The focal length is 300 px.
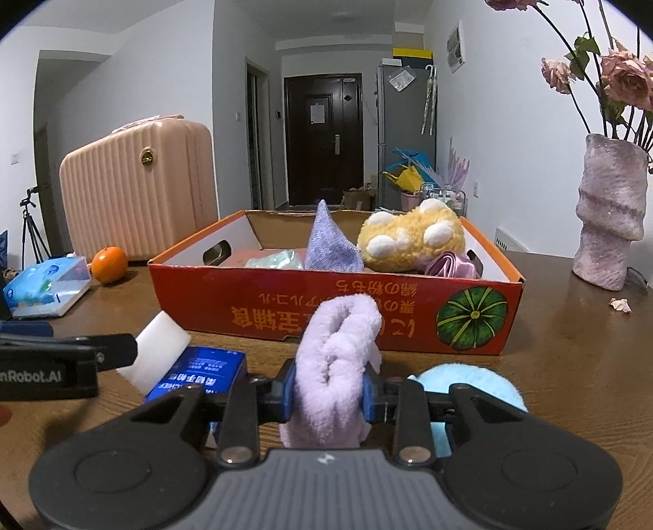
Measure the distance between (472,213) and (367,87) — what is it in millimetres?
3257

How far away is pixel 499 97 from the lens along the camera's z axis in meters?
1.041

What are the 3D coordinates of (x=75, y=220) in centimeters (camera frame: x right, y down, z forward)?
(-47.7, -14.0, 41.5)

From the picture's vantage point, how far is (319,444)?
0.356 feet

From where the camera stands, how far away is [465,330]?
222 millimetres

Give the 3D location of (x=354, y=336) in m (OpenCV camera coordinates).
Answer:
(0.013, 0.019, 0.139)

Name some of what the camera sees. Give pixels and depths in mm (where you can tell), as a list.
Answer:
- fluffy purple cloth (339,347): 131 mm
- red cardboard box (286,302): 237 mm
- light blue fluffy ball (477,375): 158 mm
- purple vase (610,216)

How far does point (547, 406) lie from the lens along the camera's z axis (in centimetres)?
17.0

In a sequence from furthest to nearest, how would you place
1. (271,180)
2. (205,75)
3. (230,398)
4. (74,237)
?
1. (271,180)
2. (205,75)
3. (74,237)
4. (230,398)

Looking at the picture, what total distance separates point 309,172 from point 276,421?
15.591ft

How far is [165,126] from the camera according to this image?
1.138 feet

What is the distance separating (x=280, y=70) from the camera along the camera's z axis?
363.8cm

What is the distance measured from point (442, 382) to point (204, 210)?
0.463 metres

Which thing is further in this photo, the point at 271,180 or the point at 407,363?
the point at 271,180

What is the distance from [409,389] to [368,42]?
472.4 cm

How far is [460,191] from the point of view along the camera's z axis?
170.2 cm

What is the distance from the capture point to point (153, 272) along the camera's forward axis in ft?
0.817

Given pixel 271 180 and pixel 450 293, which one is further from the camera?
pixel 271 180
